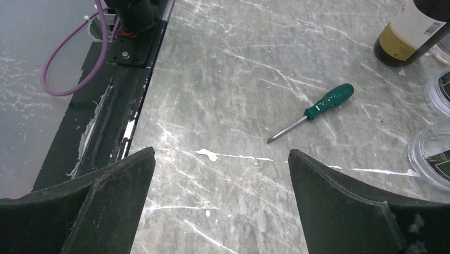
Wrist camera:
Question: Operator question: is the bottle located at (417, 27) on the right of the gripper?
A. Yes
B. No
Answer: A. Yes

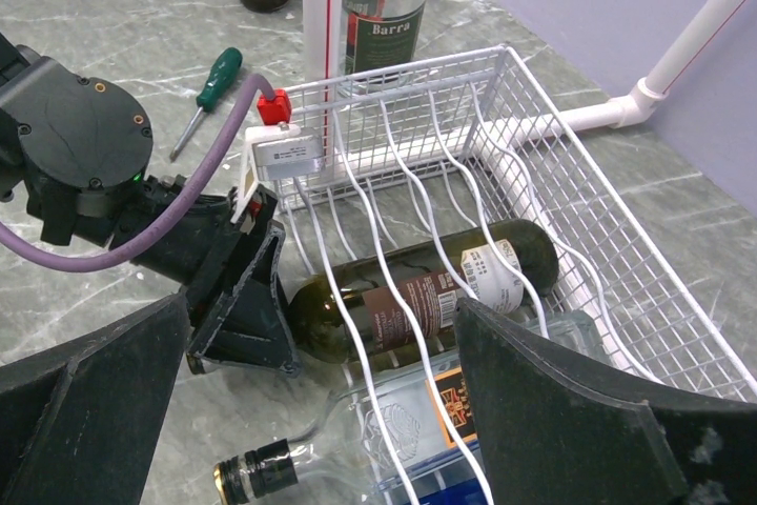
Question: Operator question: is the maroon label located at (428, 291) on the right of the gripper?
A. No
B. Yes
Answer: B. Yes

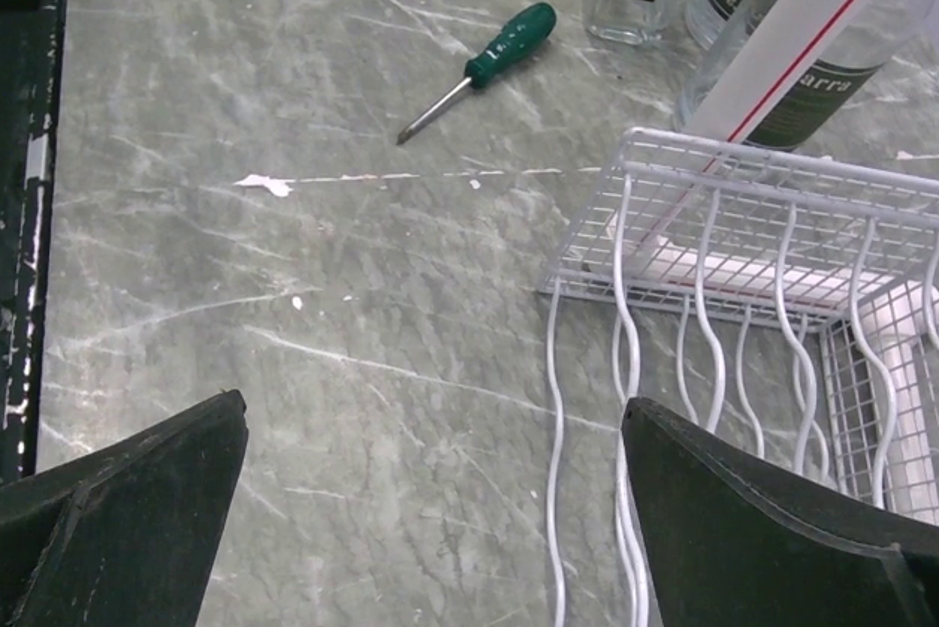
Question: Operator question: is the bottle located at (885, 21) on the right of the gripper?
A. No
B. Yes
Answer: B. Yes

